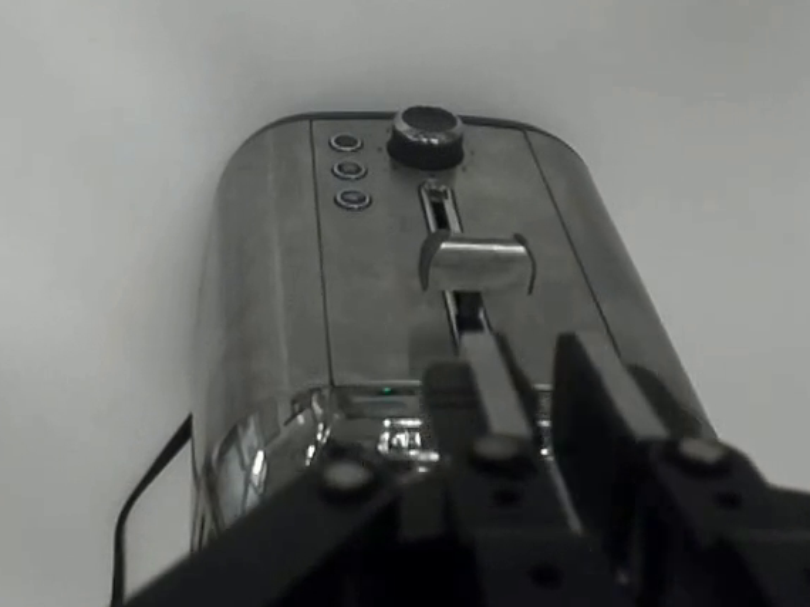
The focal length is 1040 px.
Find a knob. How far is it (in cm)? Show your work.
Pixel: (425, 128)
Edges: (391, 137), (462, 137)
Size in pixels = 462 - 391 = 71 px
Real size ≈ 2.6 cm
Distance from the camera = focal length × real size / size in pixels = 1040 × 2.6 / 71 = 38.1 cm
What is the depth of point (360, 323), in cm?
31.2
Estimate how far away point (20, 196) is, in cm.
42.9
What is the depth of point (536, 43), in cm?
40.6
